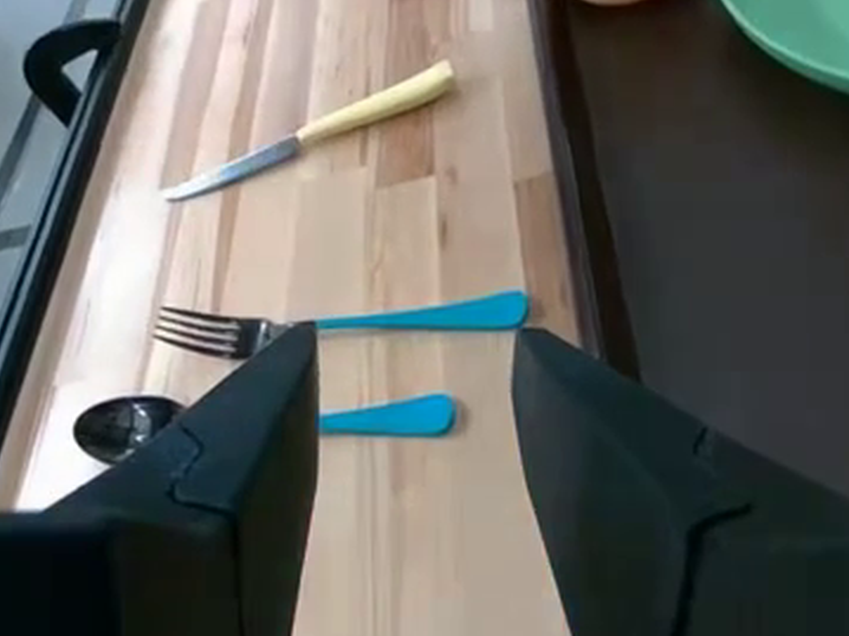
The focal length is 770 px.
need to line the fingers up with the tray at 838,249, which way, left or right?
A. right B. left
A

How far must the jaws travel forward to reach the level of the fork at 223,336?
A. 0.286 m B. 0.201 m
A

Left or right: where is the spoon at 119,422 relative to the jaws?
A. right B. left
B

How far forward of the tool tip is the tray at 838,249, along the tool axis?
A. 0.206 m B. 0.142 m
A

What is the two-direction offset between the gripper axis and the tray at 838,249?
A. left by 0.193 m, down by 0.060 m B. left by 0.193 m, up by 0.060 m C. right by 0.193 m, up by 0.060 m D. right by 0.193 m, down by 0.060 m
D

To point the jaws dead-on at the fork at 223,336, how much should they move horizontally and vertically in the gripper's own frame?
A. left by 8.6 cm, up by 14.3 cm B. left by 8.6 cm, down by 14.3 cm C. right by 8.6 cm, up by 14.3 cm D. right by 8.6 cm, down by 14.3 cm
B

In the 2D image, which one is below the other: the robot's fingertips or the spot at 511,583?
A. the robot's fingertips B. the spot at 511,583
B

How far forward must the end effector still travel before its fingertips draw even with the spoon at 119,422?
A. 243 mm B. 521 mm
A

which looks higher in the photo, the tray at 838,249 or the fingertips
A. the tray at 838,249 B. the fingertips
A

